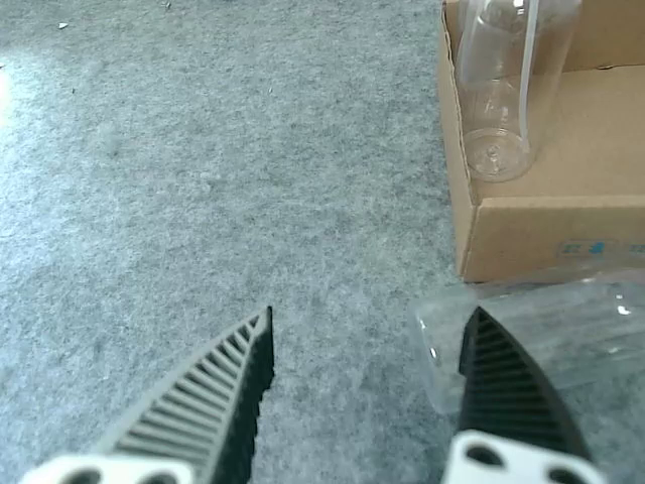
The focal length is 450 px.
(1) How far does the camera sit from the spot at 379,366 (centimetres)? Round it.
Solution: 20 cm
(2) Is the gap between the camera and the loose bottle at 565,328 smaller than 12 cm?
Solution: no
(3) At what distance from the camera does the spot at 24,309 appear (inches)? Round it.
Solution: 10 in
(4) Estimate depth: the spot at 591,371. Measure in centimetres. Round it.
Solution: 17 cm
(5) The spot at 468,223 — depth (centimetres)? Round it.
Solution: 19 cm
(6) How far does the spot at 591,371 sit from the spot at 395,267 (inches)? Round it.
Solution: 4 in
